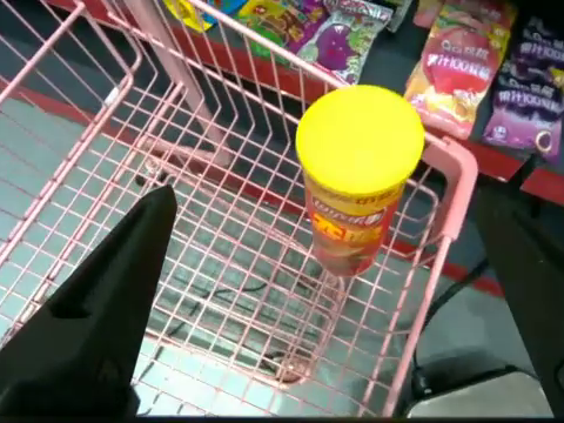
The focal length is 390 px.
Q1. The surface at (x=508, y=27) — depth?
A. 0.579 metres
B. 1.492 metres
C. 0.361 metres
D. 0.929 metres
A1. A

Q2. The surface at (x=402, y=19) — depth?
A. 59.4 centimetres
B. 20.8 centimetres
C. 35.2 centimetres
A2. A

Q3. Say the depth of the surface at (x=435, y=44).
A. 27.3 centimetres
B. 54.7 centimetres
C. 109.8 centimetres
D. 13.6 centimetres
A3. B

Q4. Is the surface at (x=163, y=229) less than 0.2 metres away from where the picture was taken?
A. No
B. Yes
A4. B

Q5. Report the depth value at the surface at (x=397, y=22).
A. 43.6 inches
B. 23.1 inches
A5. B

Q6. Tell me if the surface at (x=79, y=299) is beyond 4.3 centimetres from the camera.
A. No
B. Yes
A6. B

